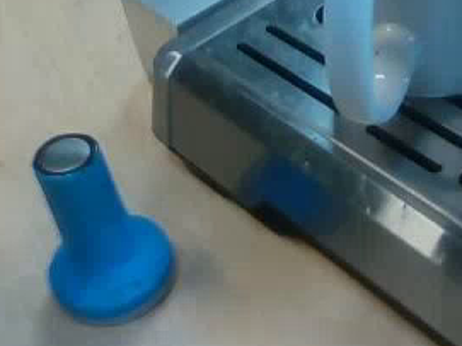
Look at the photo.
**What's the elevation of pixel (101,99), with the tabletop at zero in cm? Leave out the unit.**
0.0

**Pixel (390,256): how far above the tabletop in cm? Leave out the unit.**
4.0

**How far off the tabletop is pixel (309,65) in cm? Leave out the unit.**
5.6

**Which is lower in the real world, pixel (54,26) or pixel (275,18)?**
pixel (54,26)

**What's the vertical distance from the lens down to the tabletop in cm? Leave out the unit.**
30.4

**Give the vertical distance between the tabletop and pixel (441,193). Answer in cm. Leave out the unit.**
5.6

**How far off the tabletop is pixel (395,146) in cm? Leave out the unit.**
5.3

